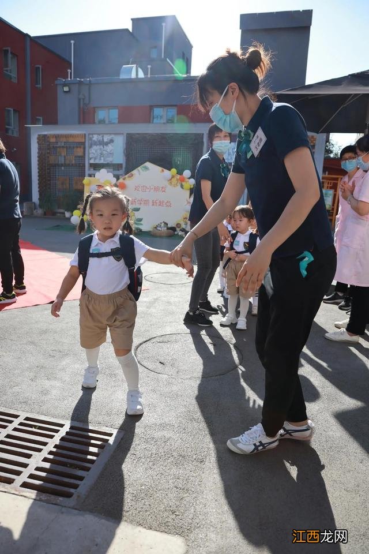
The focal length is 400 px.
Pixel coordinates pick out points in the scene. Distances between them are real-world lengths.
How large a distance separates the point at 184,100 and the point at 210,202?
1603 cm

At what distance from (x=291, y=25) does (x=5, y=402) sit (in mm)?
22749

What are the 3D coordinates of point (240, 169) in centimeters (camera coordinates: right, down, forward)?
(33, -63, 231)

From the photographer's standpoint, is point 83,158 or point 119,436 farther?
point 83,158

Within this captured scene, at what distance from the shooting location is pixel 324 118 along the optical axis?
23.8 feet

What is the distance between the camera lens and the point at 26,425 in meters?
2.44

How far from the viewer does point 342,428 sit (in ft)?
8.27

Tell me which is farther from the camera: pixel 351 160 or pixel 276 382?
pixel 351 160

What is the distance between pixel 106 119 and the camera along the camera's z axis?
67.5 feet

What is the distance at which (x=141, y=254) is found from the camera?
2.67 metres

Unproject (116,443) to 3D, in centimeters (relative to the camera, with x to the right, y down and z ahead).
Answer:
(-39, 96, 227)

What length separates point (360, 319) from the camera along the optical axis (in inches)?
154

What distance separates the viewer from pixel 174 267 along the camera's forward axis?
24.2 feet

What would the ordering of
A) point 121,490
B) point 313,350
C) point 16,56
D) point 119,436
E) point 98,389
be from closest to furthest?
point 121,490, point 119,436, point 98,389, point 313,350, point 16,56

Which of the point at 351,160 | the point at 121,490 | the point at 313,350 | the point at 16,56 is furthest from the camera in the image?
the point at 16,56

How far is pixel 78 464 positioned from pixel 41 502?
0.30 m

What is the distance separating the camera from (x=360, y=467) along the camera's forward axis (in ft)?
7.09

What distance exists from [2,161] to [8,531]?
4173 millimetres

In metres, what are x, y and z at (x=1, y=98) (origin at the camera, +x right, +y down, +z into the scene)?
(-9.90, -9.65, 21.38)

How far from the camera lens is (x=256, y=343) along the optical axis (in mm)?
2285

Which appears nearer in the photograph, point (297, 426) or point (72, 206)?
point (297, 426)

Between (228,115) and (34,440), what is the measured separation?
2.12 metres

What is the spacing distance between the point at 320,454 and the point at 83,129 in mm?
14444
